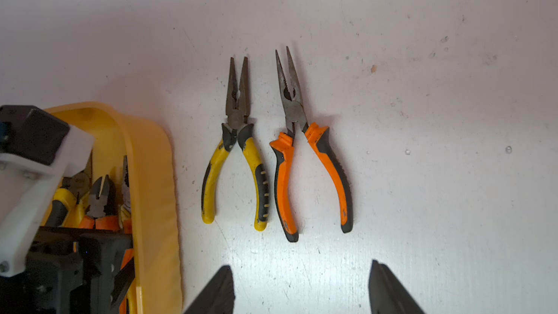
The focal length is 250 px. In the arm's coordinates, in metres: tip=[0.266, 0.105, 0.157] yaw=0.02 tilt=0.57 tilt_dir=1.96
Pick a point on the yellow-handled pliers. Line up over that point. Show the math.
Yellow-handled pliers: at (236, 131)
Spot straight below the gripper: (343, 206)
Error right in the picture ≈ -0.110 m
Error up in the picture ≈ 0.064 m
Picture right, in the arm's axes = (cos(yaw), sin(yaw)) = (cos(0.02), sin(0.02)) = (1.000, 0.020)
Picture up, in the arm's axes = (-sin(yaw), cos(yaw)) = (-0.020, 1.000)
Move = error right × picture right + error up × picture up = -0.110 × (1.000, 0.020) + 0.064 × (-0.020, 1.000) = (-0.111, 0.062) m
Goal = tip + move = (0.266, 0.105) + (-0.111, 0.062) = (0.155, 0.167) m
Distance to move = √((-0.111)² + 0.062²) = 0.127 m
Already lined up (within 0.02 m)? 0.127 ≥ 0.02, so no
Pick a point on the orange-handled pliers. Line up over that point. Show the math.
Orange-handled pliers: at (296, 120)
Spot straight below the gripper: (343, 206)
Error right in the picture ≈ -0.044 m
Error up in the picture ≈ 0.072 m
Picture right, in the arm's axes = (cos(yaw), sin(yaw)) = (cos(0.02), sin(0.02)) = (1.000, 0.020)
Picture up, in the arm's axes = (-sin(yaw), cos(yaw)) = (-0.020, 1.000)
Move = error right × picture right + error up × picture up = -0.044 × (1.000, 0.020) + 0.072 × (-0.020, 1.000) = (-0.045, 0.071) m
Goal = tip + move = (0.266, 0.105) + (-0.045, 0.071) = (0.221, 0.176) m
Distance to move = √((-0.045)² + 0.071²) = 0.084 m
Already lined up (within 0.02 m)? 0.084 ≥ 0.02, so no
